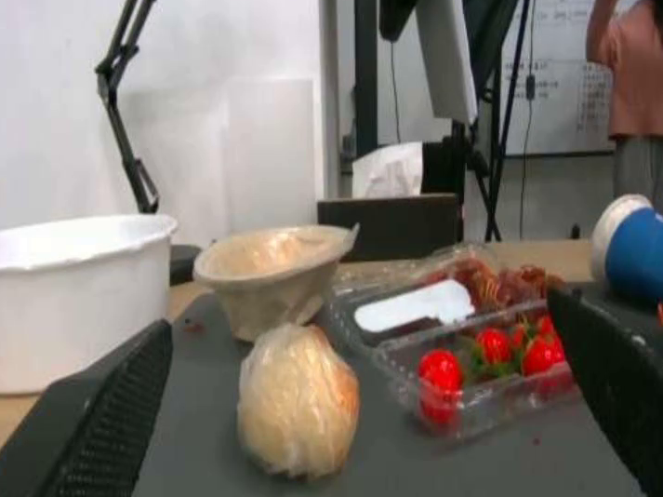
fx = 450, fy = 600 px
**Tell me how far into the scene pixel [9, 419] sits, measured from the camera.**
Around 34.5 centimeters.

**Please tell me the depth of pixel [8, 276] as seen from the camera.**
Around 34.1 centimeters.

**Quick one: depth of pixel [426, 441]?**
Around 29.7 centimeters.

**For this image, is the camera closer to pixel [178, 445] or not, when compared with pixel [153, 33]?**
Yes.

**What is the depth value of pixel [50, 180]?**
Around 85.1 centimeters.

